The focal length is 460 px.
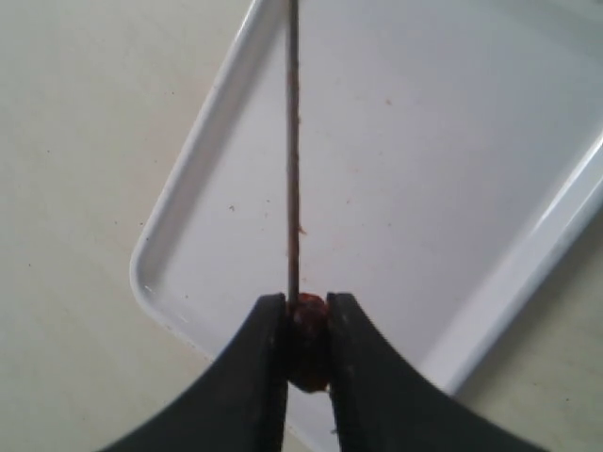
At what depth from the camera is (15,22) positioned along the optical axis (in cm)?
31.6

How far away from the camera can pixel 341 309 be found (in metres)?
0.10

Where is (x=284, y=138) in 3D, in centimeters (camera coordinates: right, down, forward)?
(-0.9, -3.6, 25.5)

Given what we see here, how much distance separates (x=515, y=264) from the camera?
0.22m

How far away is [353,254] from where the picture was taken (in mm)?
248

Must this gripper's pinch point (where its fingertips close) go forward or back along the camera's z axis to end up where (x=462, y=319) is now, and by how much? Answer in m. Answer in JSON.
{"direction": "forward", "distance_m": 0.112}

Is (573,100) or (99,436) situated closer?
(573,100)

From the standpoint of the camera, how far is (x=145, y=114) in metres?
0.29

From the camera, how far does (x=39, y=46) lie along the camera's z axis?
311mm

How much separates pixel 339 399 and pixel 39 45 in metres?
0.32

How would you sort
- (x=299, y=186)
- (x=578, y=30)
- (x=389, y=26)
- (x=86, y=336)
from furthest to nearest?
(x=86, y=336), (x=299, y=186), (x=389, y=26), (x=578, y=30)

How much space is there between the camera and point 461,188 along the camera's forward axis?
22.6 cm

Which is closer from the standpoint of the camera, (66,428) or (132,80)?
(132,80)

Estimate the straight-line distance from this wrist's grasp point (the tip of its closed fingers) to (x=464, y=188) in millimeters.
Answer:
137

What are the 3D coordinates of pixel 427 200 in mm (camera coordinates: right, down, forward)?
(64, -2, 232)

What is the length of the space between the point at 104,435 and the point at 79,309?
0.09 meters

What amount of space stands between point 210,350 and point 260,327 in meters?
0.20

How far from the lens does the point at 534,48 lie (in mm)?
210

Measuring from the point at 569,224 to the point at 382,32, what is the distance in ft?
0.41

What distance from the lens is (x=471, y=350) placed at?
227 mm

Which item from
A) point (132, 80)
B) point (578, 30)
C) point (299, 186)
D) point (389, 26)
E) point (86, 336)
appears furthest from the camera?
point (86, 336)

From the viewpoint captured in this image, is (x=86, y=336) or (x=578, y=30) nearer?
(x=578, y=30)

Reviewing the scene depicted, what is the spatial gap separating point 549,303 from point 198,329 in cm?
19.3

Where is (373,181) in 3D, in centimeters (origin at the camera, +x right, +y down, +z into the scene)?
(3.8, -1.2, 24.0)

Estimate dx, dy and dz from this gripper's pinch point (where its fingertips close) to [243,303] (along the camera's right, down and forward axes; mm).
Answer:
(-35, 27, 155)

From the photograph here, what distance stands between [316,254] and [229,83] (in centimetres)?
10.7

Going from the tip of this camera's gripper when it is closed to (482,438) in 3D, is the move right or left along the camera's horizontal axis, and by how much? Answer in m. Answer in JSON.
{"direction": "right", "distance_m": 0.021}
